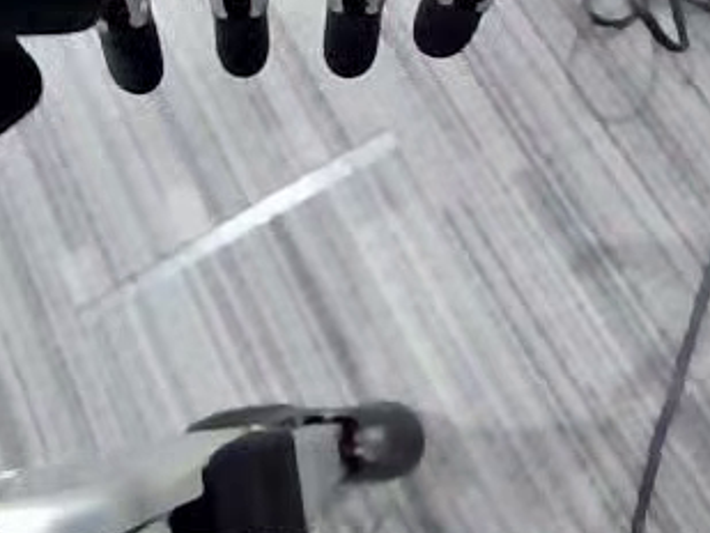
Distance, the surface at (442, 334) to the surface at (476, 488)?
11.0 centimeters
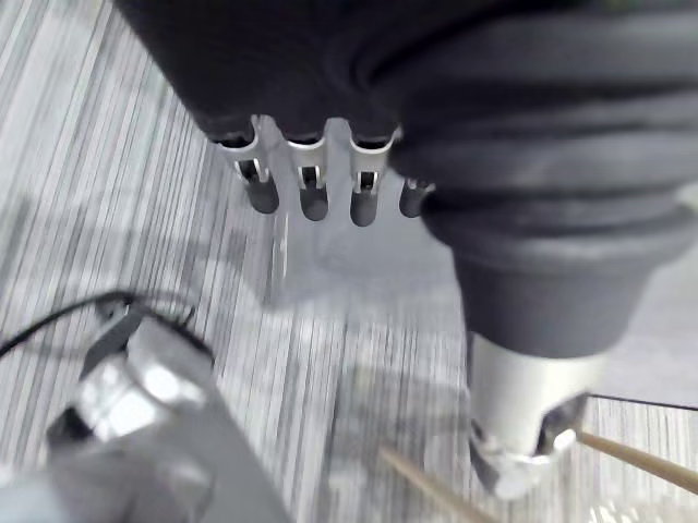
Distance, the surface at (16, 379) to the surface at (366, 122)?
64.9 centimeters
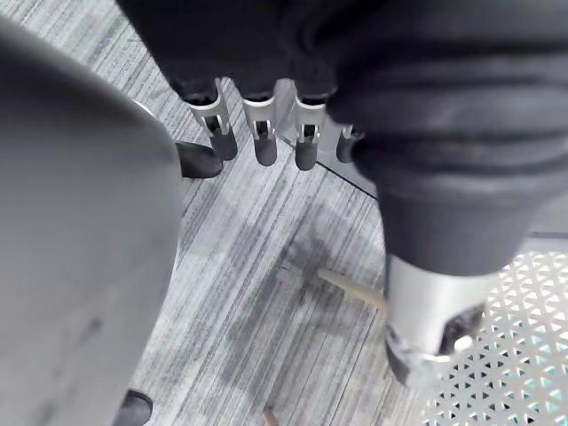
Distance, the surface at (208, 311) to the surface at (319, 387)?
33.4 centimeters
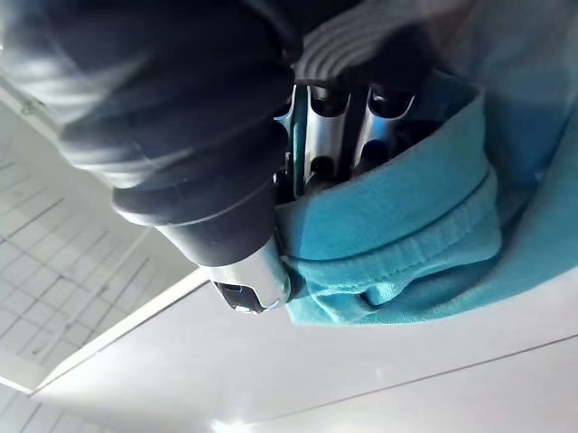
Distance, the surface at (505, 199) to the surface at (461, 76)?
3.6 centimeters
